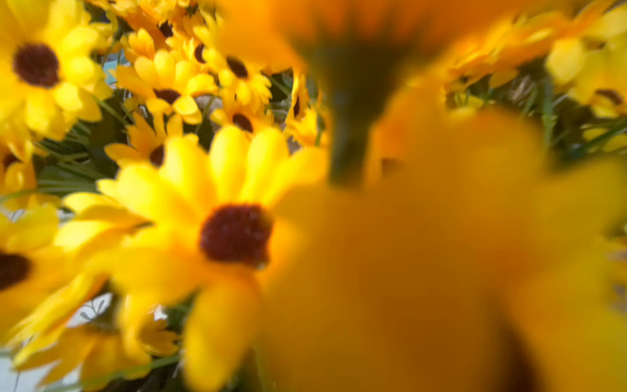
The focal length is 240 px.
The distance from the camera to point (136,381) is 0.067 meters.
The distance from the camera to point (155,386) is 0.077 meters.
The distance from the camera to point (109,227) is 0.069 meters.
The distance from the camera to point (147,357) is 0.072 meters.
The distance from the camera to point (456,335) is 0.060 meters.
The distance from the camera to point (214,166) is 0.080 meters.
